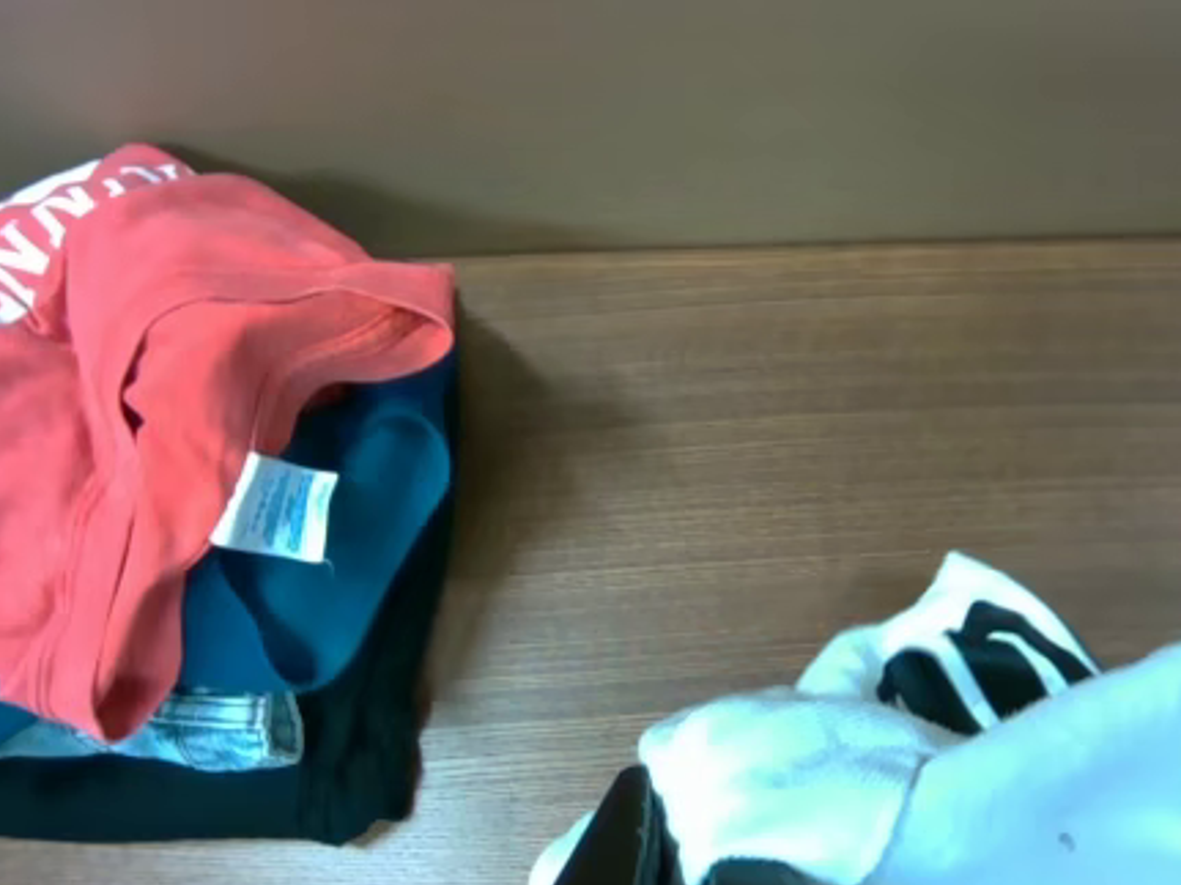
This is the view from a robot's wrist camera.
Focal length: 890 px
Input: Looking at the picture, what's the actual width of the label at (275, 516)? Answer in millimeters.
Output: Measured across, the label at (275, 516) comes to 32mm.
